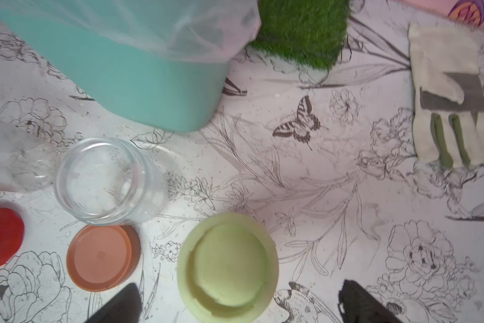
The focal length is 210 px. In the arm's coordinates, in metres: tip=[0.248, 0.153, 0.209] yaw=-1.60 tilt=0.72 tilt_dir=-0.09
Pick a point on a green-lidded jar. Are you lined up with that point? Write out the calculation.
Green-lidded jar: pixel (227, 270)
Where the gripper would land if lowered vertically: (237, 270)
Error right in the picture ≈ -0.008 m
Error up in the picture ≈ -0.001 m
Picture right, in the arm's axes = (cos(yaw), sin(yaw)) = (cos(-1.60), sin(-1.60)) = (-0.029, -1.000)
Picture up, in the arm's axes = (-sin(yaw), cos(yaw)) = (1.000, -0.029)
Move = error right × picture right + error up × picture up = -0.008 × (-0.029, -1.000) + (-0.001) × (1.000, -0.029) = (-0.001, 0.008) m
Target = tip + move = (0.248, 0.153) + (-0.001, 0.008) = (0.247, 0.161) m
Length of the move = √((-0.001)² + 0.008²) = 0.008 m
Lined up (within 0.02 m)? 0.008 < 0.02, so yes
